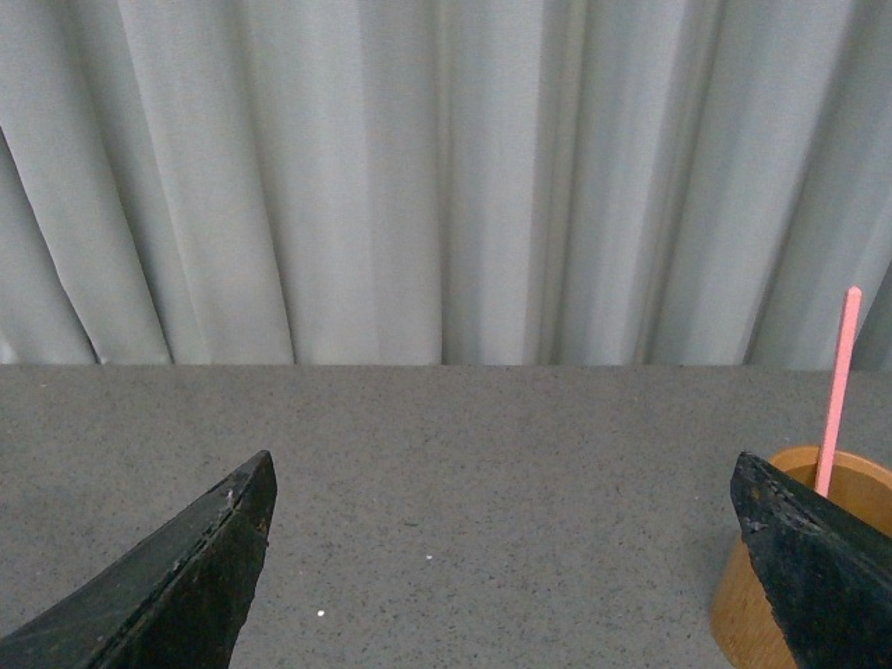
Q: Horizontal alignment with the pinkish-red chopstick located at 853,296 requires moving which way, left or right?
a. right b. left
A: a. right
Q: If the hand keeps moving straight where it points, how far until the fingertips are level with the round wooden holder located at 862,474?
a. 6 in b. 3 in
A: a. 6 in
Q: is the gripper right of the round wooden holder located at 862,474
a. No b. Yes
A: a. No
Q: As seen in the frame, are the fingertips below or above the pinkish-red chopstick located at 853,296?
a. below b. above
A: a. below
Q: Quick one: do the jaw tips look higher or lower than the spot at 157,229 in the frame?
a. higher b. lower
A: b. lower
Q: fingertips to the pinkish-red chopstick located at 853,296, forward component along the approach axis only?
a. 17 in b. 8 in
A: b. 8 in
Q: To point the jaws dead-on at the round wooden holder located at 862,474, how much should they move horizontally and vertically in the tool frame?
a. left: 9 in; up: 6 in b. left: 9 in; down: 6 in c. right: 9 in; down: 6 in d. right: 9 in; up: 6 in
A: c. right: 9 in; down: 6 in
